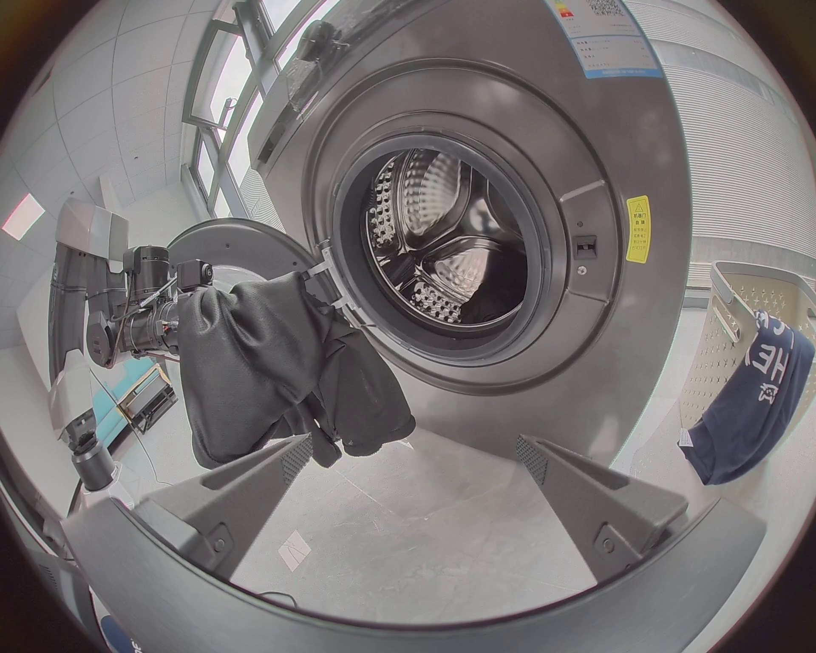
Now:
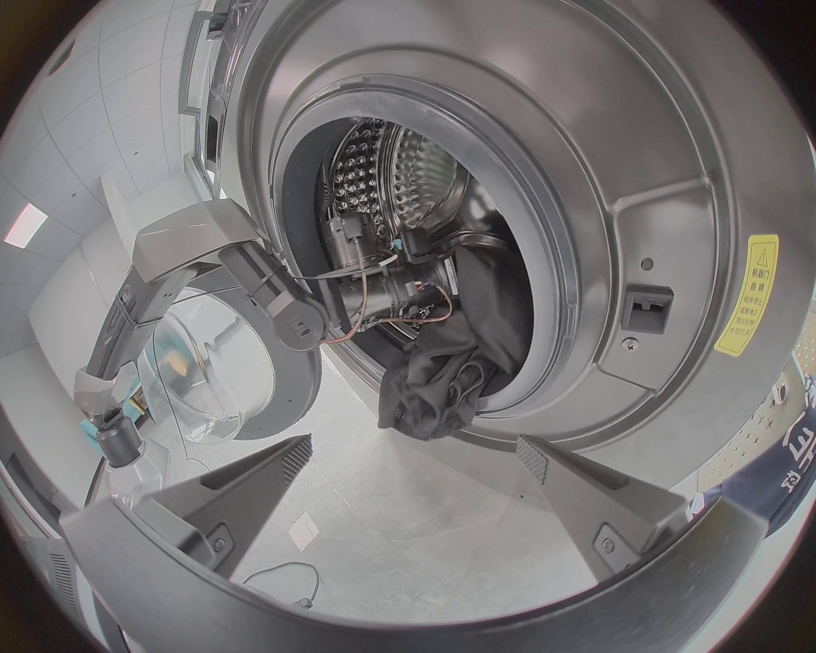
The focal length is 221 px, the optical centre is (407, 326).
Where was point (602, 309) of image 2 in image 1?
[563, 254]
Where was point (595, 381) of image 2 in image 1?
[569, 302]
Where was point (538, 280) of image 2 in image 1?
[528, 240]
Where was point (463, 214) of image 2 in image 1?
[463, 223]
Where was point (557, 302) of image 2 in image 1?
[539, 251]
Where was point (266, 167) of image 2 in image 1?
[332, 171]
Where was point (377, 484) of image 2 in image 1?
[389, 468]
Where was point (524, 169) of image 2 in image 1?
[519, 185]
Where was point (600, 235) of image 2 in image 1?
[556, 214]
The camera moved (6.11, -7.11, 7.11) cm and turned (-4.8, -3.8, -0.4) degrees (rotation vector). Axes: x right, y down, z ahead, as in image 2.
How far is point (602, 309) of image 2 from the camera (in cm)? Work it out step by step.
Same point in image 1: (563, 254)
Lens distortion: too large to triangulate
Depth ≈ 8.1 cm
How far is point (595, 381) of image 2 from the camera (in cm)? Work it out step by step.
Same point in image 1: (569, 302)
Lens distortion: too large to triangulate
Depth ≈ 10.4 cm
